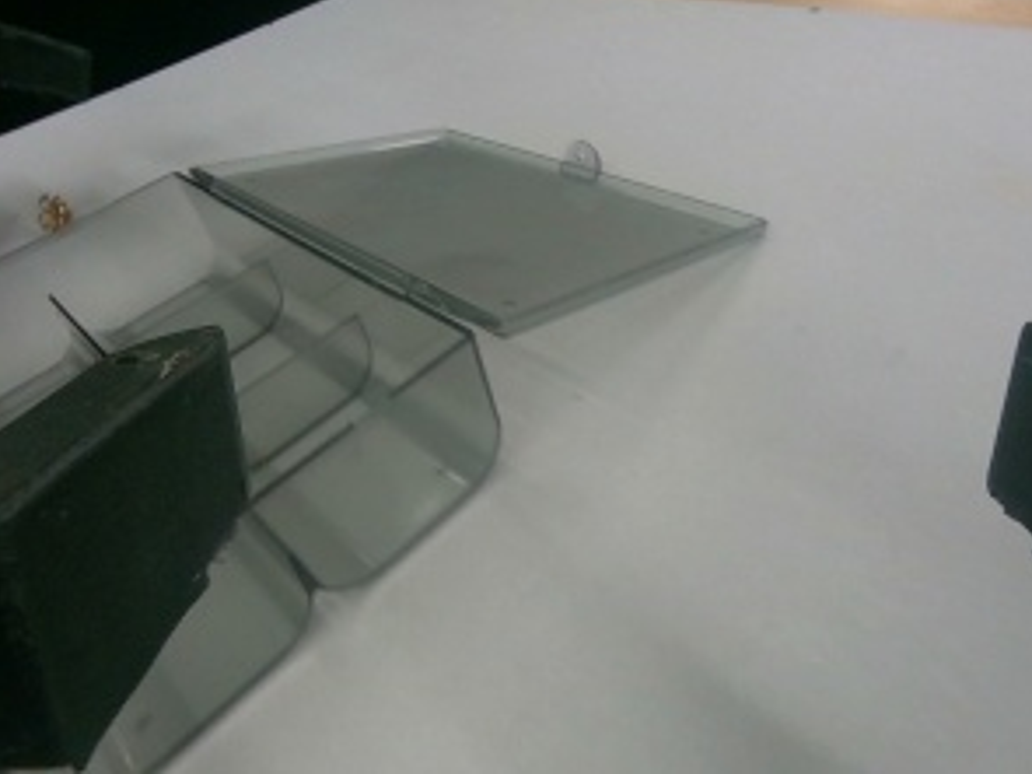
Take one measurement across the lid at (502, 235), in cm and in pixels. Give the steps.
Actual size: about 15.3 cm
Endpoints: (243, 209), (699, 255)
Size in the image = sqrt((699 - 243)^2 + (255 - 209)^2) = 458 px
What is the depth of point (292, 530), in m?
0.199
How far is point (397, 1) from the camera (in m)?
0.575
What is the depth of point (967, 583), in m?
0.159
